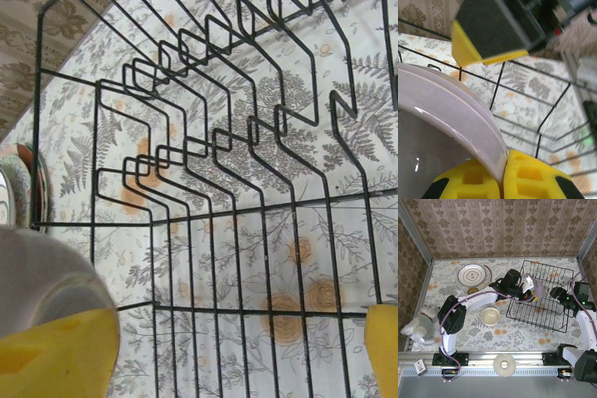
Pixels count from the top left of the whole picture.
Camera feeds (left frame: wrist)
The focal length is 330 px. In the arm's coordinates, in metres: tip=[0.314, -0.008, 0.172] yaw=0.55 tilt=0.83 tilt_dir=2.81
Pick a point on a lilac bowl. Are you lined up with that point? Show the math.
Lilac bowl: pixel (19, 282)
Where the gripper would land, going straight down: (370, 280)
Error right in the image ≈ -0.077 m
Error up in the image ≈ 0.011 m
Image right, in the arm's axes = (cos(yaw), sin(yaw)) = (cos(0.55), sin(0.55)) = (0.853, 0.523)
Image up, in the arm's axes = (-sin(yaw), cos(yaw)) = (-0.523, 0.853)
Move = error right · image right + error up · image up = -0.077 · (0.853, 0.523) + 0.011 · (-0.523, 0.853) = (-0.071, -0.031) m
Target = tip + move = (0.314, -0.008) + (-0.071, -0.031) = (0.243, -0.039) m
Distance to move = √((-0.071)² + (-0.031)²) = 0.077 m
Lined up (within 0.02 m)? 0.077 ≥ 0.02, so no
